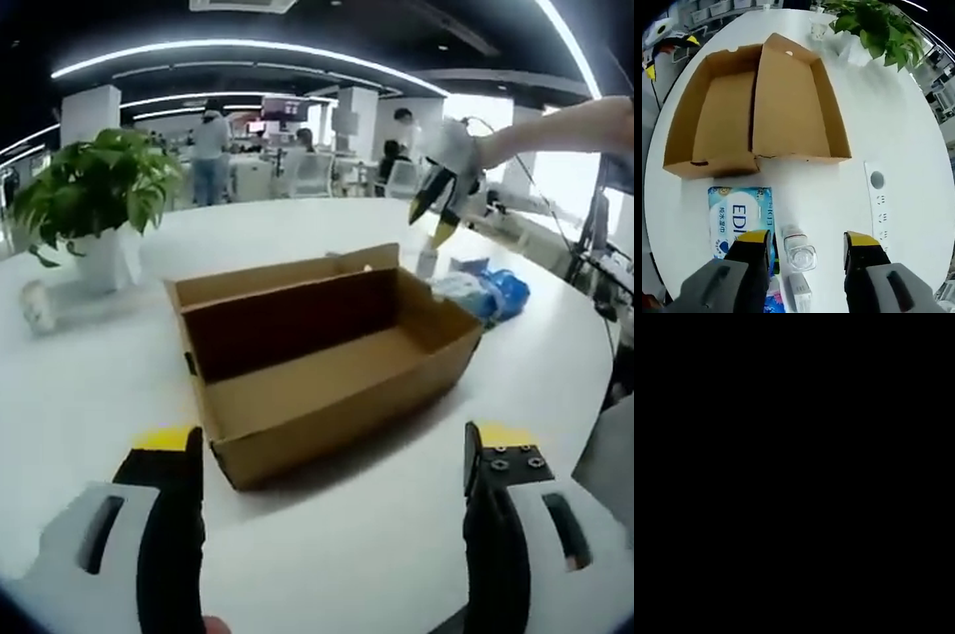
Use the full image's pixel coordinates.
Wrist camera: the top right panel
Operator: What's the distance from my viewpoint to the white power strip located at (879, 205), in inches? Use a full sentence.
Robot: The estimated depth of the white power strip located at (879, 205) from the camera is 9.8 in.
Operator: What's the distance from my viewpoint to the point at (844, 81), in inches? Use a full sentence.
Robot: The estimated depth of the point at (844, 81) from the camera is 14.1 in.
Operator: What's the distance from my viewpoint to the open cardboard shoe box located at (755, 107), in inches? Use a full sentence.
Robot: The estimated depth of the open cardboard shoe box located at (755, 107) from the camera is 6.9 in.
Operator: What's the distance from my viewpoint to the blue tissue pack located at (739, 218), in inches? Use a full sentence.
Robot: The estimated depth of the blue tissue pack located at (739, 218) from the camera is 5.9 in.
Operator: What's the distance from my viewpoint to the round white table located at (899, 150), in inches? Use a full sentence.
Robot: The estimated depth of the round white table located at (899, 150) from the camera is 12.2 in.
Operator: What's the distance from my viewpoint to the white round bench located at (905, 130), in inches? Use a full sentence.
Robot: The estimated depth of the white round bench located at (905, 130) from the camera is 13.5 in.
